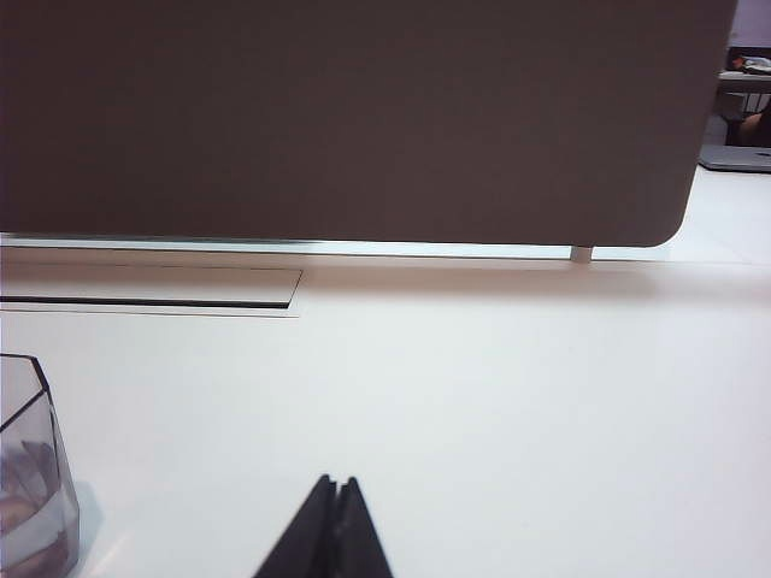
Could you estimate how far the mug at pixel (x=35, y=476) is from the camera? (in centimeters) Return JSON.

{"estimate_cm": 23.2}

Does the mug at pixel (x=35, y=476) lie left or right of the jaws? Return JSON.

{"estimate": "left"}

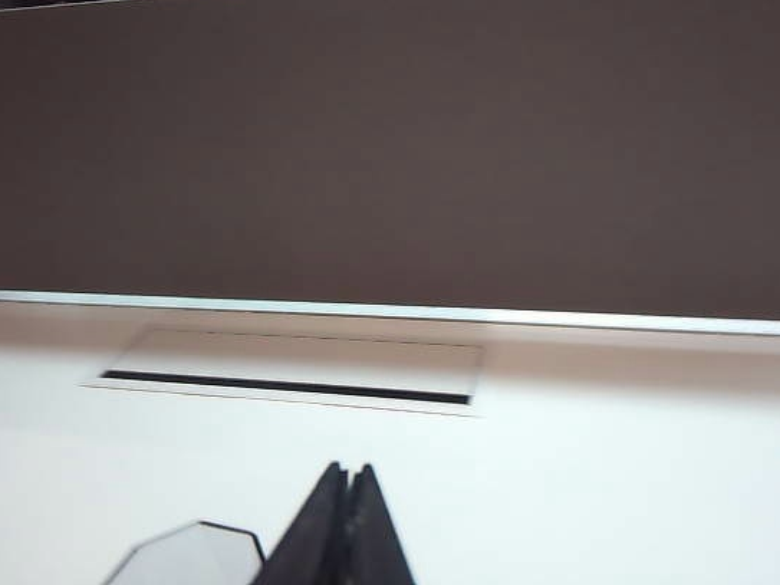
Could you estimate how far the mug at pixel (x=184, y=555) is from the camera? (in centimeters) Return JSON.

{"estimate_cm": 32.9}

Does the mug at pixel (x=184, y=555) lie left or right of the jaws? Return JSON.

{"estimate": "left"}

